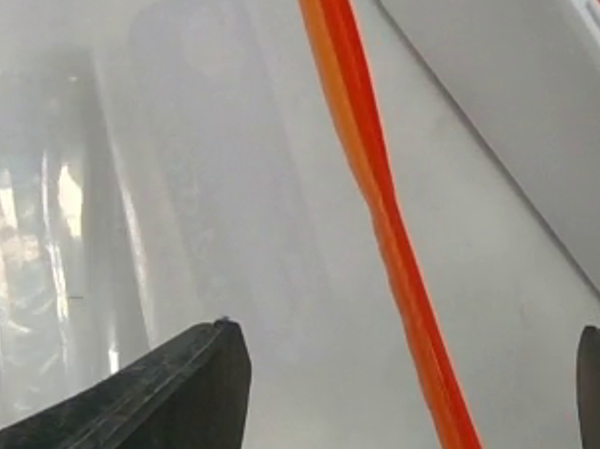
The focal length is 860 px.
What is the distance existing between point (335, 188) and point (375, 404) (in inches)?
4.91

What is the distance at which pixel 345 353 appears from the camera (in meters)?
0.478

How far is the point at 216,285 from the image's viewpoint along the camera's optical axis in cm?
43.8

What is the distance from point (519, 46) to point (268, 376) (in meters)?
0.229

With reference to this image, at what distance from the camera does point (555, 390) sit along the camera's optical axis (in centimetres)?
58.0

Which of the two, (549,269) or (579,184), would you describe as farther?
(549,269)

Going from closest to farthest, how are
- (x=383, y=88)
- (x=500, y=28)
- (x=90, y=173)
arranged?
(x=90, y=173)
(x=500, y=28)
(x=383, y=88)

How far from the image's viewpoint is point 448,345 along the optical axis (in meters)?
0.528

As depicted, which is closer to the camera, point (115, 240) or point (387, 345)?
point (115, 240)

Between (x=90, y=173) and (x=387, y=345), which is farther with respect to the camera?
(x=387, y=345)

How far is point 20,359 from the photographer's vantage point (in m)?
0.379

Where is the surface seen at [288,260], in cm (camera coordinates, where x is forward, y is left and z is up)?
(46.6, 0.5, -1.9)

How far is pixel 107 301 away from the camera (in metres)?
0.404

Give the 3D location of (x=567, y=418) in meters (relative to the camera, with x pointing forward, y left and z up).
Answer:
(0.583, -0.189, -0.137)

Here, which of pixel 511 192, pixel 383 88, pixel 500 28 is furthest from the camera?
pixel 511 192

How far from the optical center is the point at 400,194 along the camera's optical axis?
0.524 m

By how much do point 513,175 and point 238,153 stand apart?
214 millimetres

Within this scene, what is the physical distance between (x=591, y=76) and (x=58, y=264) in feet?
0.941

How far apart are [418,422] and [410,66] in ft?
0.733

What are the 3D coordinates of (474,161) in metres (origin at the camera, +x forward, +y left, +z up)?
(0.570, -0.118, 0.043)

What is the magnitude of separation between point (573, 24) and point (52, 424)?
0.385 m

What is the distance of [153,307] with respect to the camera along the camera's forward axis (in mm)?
417

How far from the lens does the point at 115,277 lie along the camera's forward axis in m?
0.409
